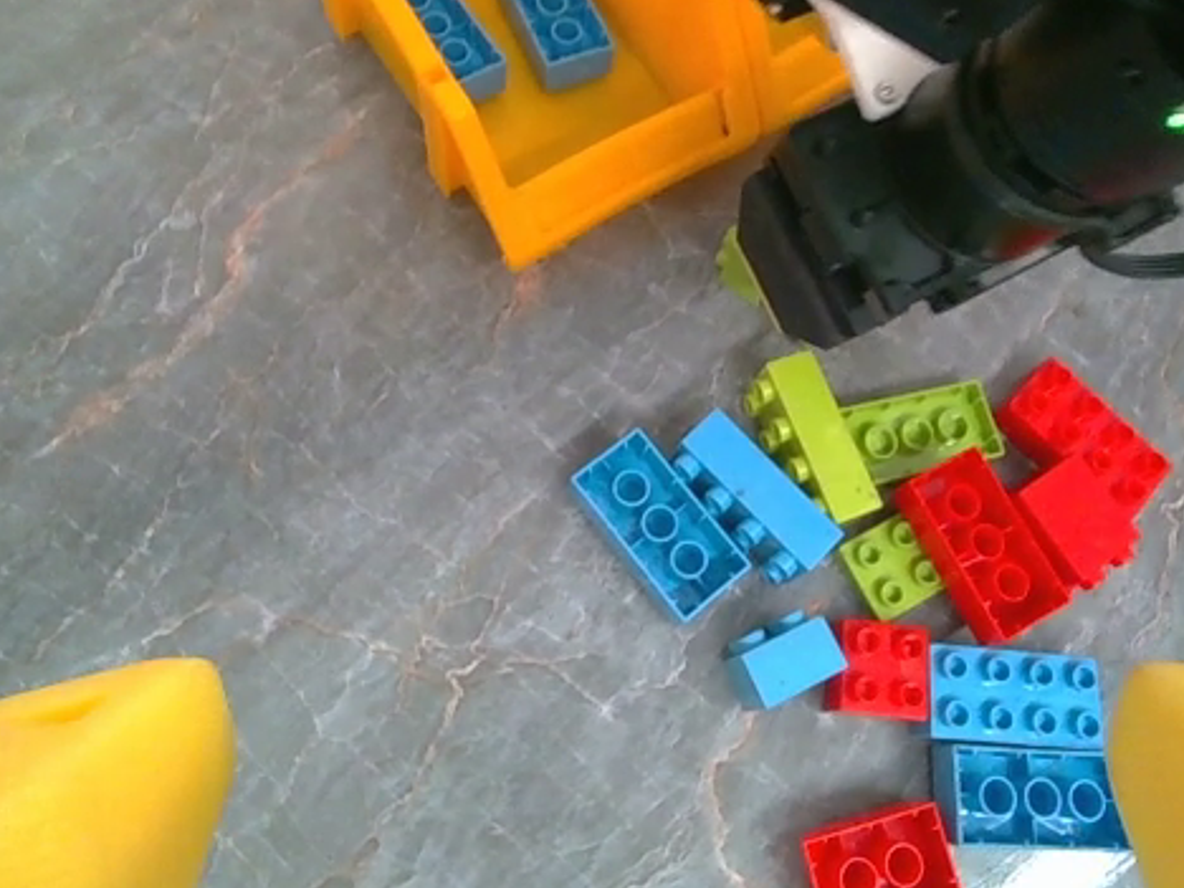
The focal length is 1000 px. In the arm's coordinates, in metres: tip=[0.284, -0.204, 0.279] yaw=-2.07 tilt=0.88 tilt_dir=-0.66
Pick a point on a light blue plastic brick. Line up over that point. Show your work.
Light blue plastic brick: at (552, 13)
Going straight down, the gripper lands at: (530, 756)
Gap right in the image ~ -0.005 m (as if seen from straight overhead; perspective puts the point's pixel right of the landing spot)
Gap up in the image ~ 0.290 m
Image right, in the arm's axes = (cos(yaw), sin(yaw)) = (cos(-2.07), sin(-2.07)) = (-0.479, -0.878)
Image up, in the arm's axes = (-sin(yaw), cos(yaw)) = (0.878, -0.479)
Move = gap right * image right + gap up * image up = -0.005 * (-0.479, -0.878) + 0.290 * (0.878, -0.479) = (0.257, -0.135) m
Goal = tip + move = (0.284, -0.204) + (0.257, -0.135) = (0.541, -0.339) m
Length of the move = sqrt(0.257**2 + (-0.135)**2) = 0.290 m
Lined up already (within 0.02 m)? 0.290 >= 0.02, so no
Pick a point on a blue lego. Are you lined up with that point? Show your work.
Blue lego: at (783, 659)
Going straight down, the gripper lands at: (530, 756)
Gap right in the image ~ 0.080 m
Gap up in the image ~ 0.029 m
Image right, in the arm's axes = (cos(yaw), sin(yaw)) = (cos(-2.07), sin(-2.07)) = (-0.479, -0.878)
Image up, in the arm's axes = (-sin(yaw), cos(yaw)) = (0.878, -0.479)
Move = gap right * image right + gap up * image up = 0.080 * (-0.479, -0.878) + 0.029 * (0.878, -0.479) = (-0.013, -0.084) m
Goal = tip + move = (0.284, -0.204) + (-0.013, -0.084) = (0.271, -0.288) m
Length of the move = sqrt((-0.013)**2 + (-0.084)**2) = 0.085 m
Lined up (within 0.02 m)? 0.085 >= 0.02, so no
